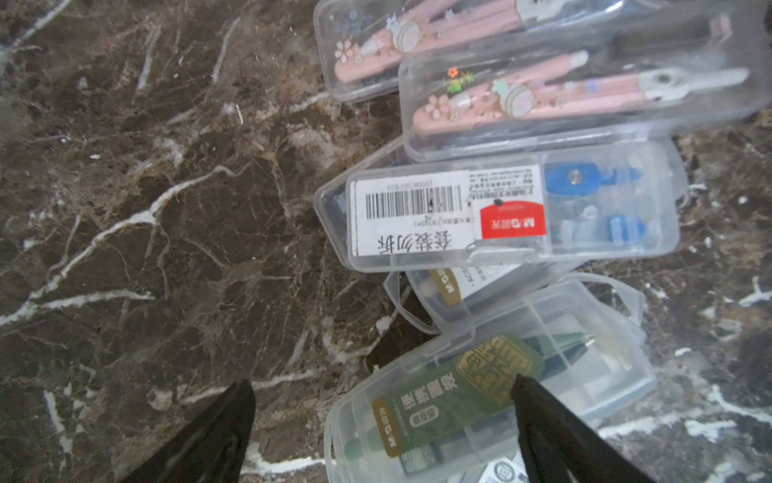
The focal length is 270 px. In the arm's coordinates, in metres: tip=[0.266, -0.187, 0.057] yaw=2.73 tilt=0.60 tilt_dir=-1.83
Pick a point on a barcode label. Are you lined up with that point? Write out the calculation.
Barcode label: at (440, 198)
Where the gripper would land, going straight down: (390, 367)
Offset right in the picture ≈ 0.023 m
Offset up in the picture ≈ 0.067 m
Picture right, in the arm's axes = (cos(yaw), sin(yaw)) = (cos(2.73), sin(2.73)) = (-0.916, 0.400)
Picture up, in the arm's axes = (-sin(yaw), cos(yaw)) = (-0.400, -0.916)
Move = offset right × picture right + offset up × picture up = 0.023 × (-0.916, 0.400) + 0.067 × (-0.400, -0.916) = (-0.048, -0.052) m
Goal = tip + move = (0.266, -0.187) + (-0.048, -0.052) = (0.218, -0.239) m
Length of the move = √((-0.048)² + (-0.052)²) = 0.071 m
Lined up (within 0.02 m)? 0.071 ≥ 0.02, so no
